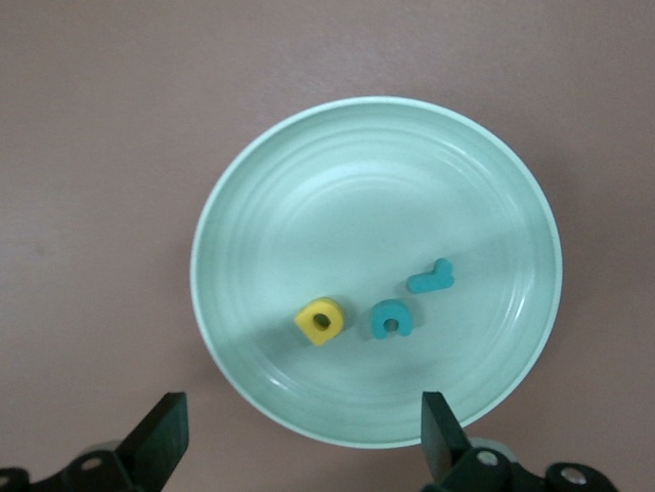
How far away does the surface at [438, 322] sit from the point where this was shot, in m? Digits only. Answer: 0.236
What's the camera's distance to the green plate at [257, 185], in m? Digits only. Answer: 0.217
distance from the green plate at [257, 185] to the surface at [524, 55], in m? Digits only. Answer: 0.158
